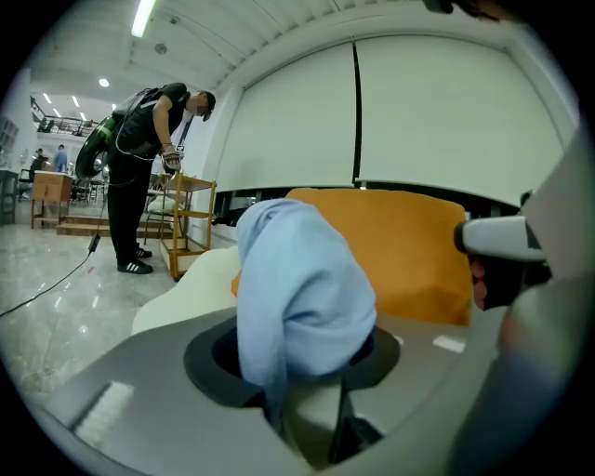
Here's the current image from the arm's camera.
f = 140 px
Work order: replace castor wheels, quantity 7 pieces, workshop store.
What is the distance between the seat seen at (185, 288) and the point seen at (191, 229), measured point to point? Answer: 180.6 centimeters
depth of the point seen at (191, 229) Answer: 167.2 centimeters
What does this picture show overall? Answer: A wide-angle view of a large indoor room shows a gripper holding a bunched piece of fabric, with a person in dark clothes standing by a shelved cart.
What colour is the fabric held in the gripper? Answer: The fabric is light blue.
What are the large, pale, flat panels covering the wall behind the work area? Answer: Window blinds
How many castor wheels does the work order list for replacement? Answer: The work order lists 7 pieces.
